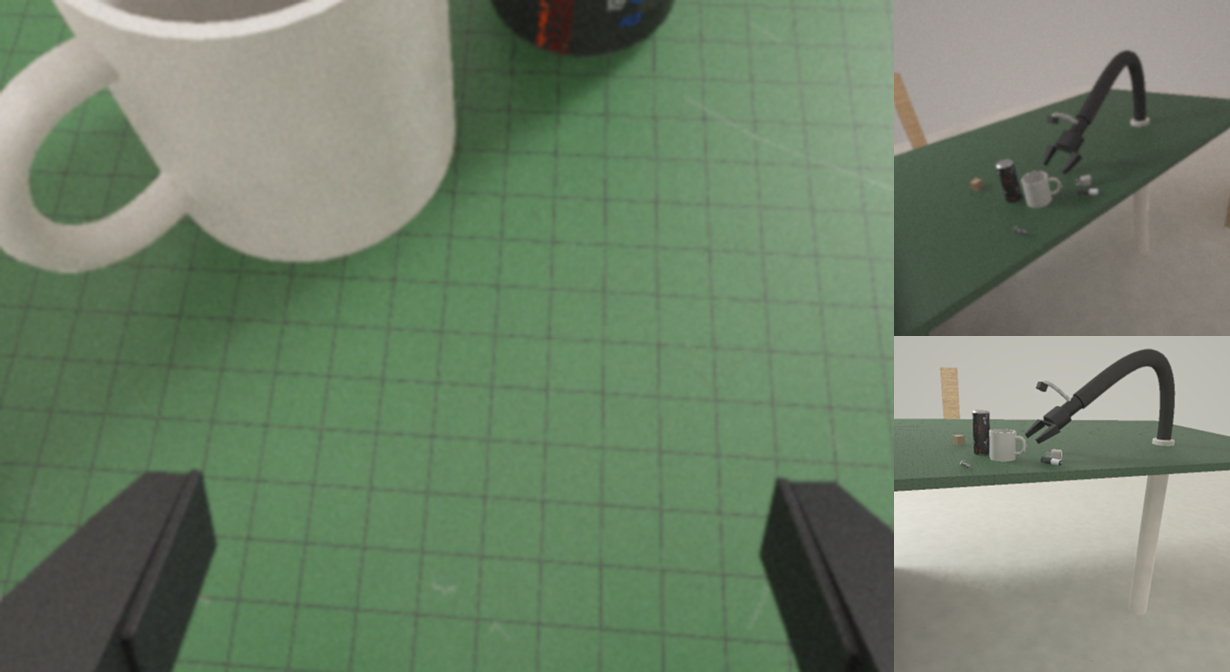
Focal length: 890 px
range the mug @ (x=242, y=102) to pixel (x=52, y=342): 4 inches
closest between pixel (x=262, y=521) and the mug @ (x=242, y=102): The mug @ (x=242, y=102)
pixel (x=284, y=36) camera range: 6 inches
